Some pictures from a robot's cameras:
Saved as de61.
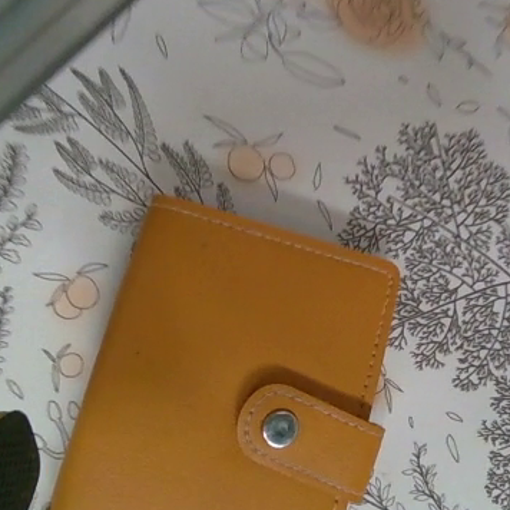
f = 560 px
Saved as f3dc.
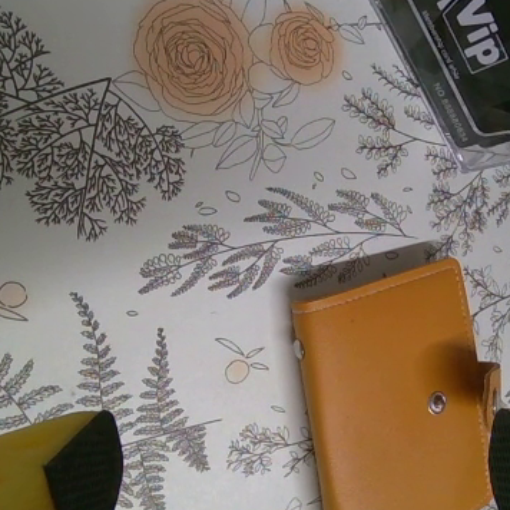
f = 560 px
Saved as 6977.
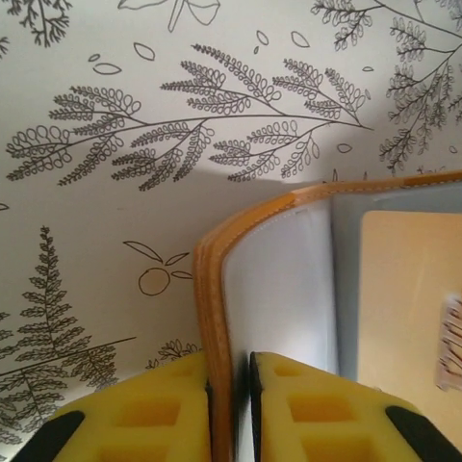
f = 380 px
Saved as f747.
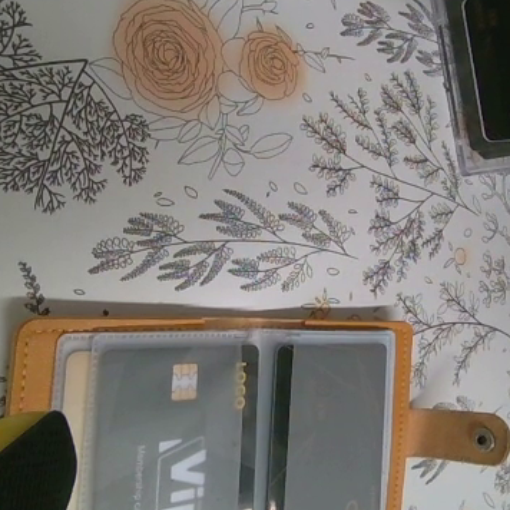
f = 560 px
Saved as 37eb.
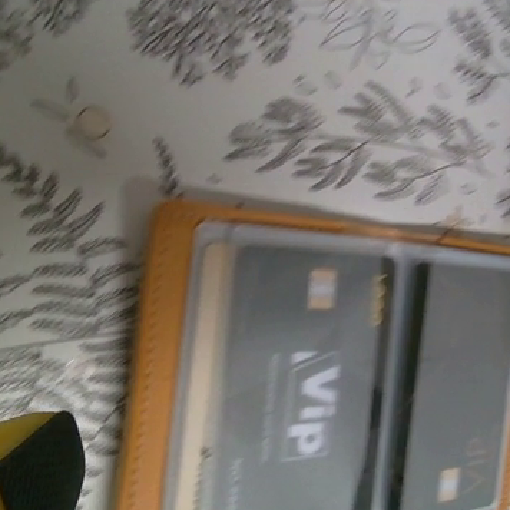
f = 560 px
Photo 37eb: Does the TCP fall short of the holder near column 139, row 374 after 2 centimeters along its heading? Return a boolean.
true
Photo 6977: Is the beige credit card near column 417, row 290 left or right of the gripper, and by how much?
right by 5 centimeters
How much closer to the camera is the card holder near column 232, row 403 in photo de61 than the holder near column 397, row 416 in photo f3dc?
5 centimeters
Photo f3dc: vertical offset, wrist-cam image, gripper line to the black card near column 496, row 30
up by 5 centimeters
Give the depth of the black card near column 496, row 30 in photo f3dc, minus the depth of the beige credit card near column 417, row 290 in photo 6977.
10 centimeters
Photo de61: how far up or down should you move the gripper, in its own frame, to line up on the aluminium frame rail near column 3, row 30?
up by 5 centimeters
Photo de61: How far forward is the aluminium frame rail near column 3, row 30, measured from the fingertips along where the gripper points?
roughly 10 centimeters
